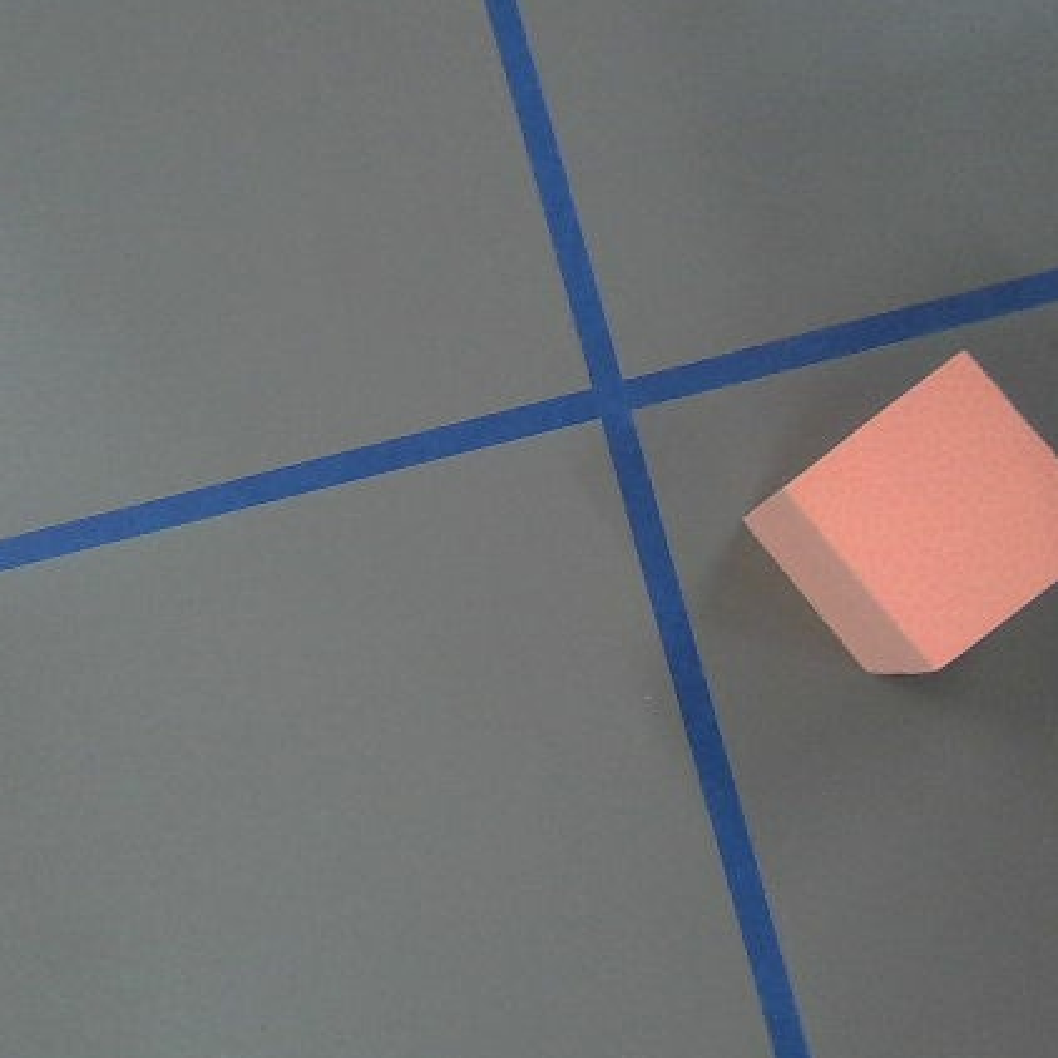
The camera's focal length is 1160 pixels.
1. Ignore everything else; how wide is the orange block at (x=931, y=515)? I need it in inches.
About 3.1in, judging by the image.
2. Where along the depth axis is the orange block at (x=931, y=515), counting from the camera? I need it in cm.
30.7cm, roughly.
